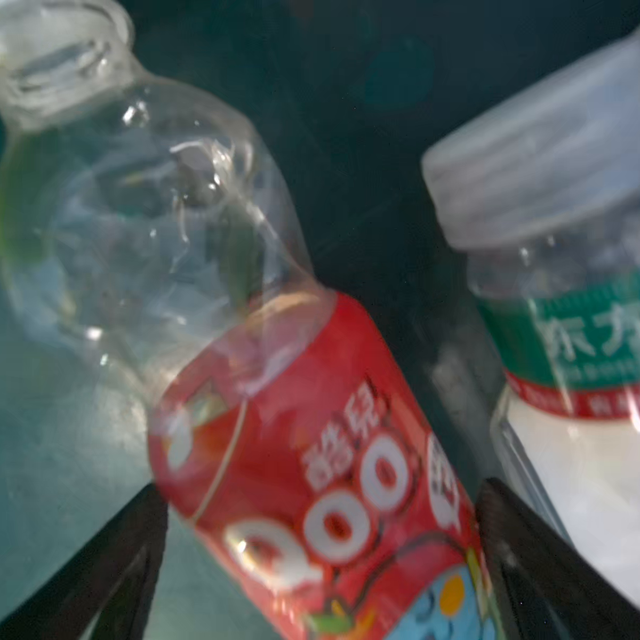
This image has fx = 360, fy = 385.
- the red-labelled bottle at column 300, row 470 lateral position vs fingertips (millimeters; positive means right): -2
- the red-labelled bottle at column 300, row 470 vertical displacement from TCP boresight, wrist camera (millimeters; positive means up): +33
